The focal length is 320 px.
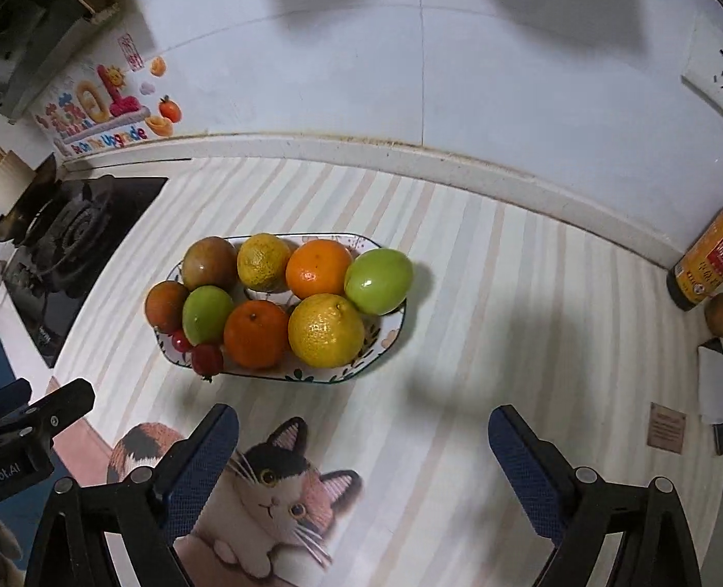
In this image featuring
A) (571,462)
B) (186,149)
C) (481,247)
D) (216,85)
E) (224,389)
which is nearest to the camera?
(571,462)

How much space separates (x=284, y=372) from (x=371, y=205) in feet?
0.748

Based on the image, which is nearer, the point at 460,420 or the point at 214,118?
the point at 460,420

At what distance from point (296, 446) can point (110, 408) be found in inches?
10.13

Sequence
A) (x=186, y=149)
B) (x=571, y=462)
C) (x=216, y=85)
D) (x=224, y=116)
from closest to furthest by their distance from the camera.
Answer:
(x=571, y=462) < (x=216, y=85) < (x=224, y=116) < (x=186, y=149)

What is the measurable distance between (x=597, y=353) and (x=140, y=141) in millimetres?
887

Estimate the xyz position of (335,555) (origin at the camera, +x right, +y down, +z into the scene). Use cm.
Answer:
(-2.2, 21.9, 20.0)

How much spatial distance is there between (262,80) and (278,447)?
1.446 ft

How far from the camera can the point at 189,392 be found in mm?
288

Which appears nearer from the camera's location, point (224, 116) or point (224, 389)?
point (224, 389)

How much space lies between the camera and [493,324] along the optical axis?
0.292 meters

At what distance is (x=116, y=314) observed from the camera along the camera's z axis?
0.353 m

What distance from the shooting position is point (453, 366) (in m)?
0.277

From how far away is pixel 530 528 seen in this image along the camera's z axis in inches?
7.52

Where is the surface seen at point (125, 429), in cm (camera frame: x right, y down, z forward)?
(-27.5, 15.1, 27.0)

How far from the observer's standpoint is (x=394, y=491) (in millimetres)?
227

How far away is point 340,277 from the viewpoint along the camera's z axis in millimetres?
280

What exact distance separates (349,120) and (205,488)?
414 mm

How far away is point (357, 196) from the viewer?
397 millimetres

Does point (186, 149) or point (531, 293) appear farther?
point (186, 149)

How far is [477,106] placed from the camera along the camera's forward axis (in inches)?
11.42

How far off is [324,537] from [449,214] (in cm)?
36.6

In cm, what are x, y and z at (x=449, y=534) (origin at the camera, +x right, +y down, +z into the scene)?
(7.4, 19.8, 20.1)
